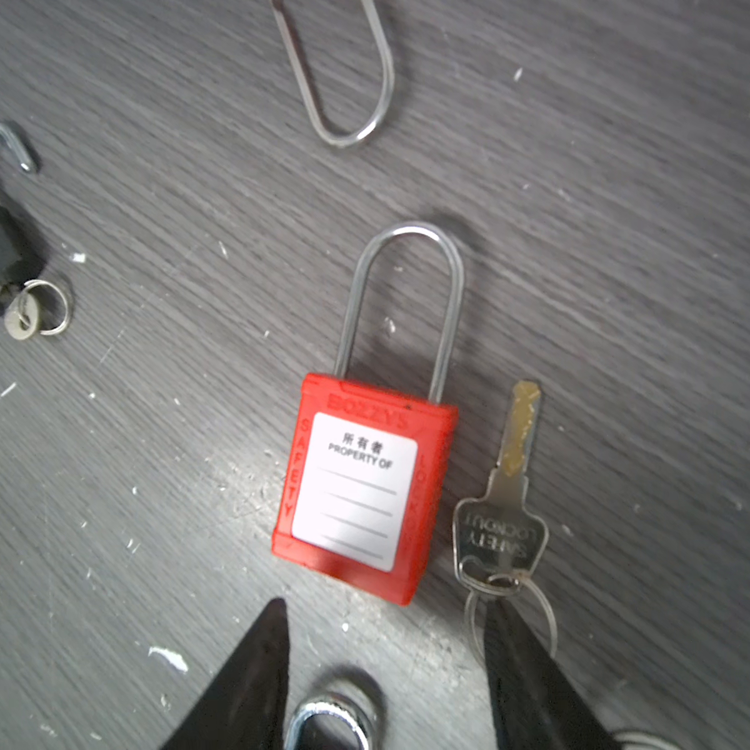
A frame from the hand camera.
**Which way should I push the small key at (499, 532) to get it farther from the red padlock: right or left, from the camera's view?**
Right

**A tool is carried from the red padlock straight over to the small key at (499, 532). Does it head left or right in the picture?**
Right

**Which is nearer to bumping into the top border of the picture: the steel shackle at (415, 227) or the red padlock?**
The steel shackle

